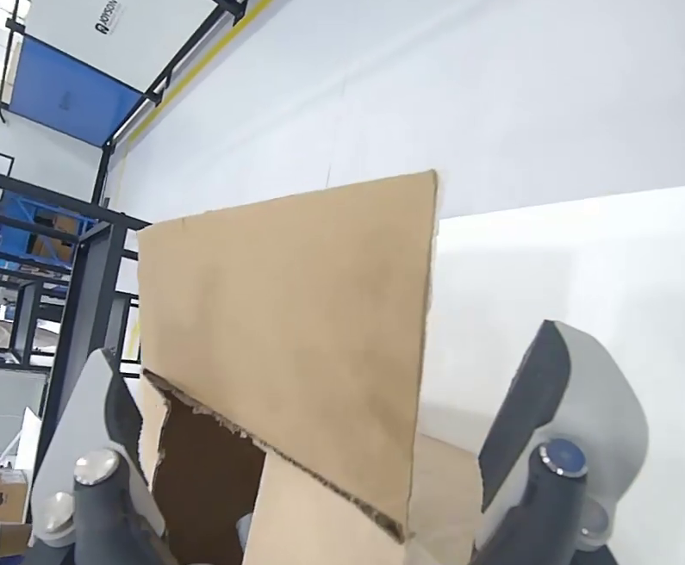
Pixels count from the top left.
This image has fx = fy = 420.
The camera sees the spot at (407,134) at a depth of 1.37 meters.
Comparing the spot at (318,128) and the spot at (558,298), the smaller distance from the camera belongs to the spot at (558,298).
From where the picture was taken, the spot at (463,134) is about 1.20 meters away.
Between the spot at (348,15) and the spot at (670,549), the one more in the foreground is the spot at (670,549).
